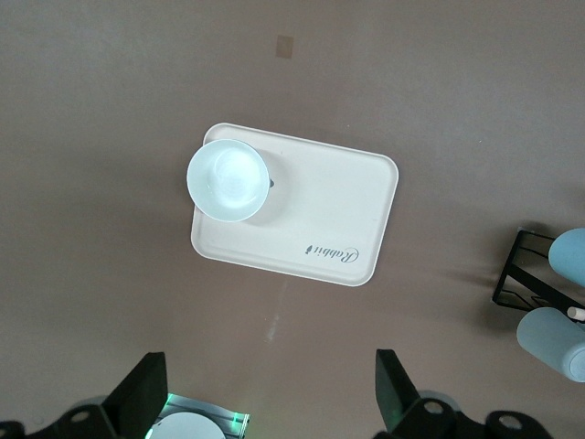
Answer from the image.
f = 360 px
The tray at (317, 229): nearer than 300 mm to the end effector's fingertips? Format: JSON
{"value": false}
